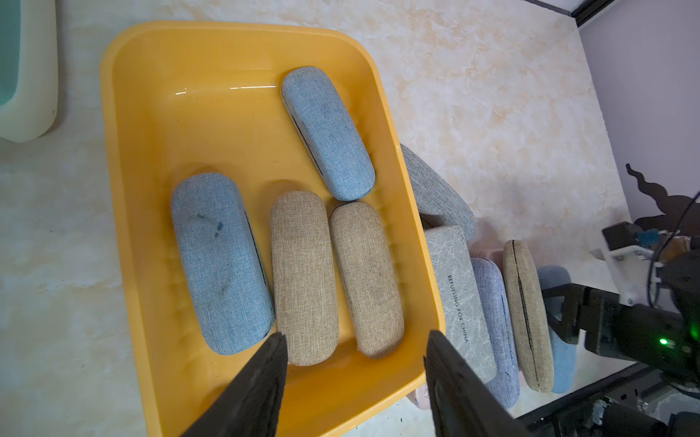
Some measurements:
In reality, the blue case seen at (324, 125) is 6.0 cm wide.
The overall length of the blue case seen at (324, 125) works out to 15.5 cm.
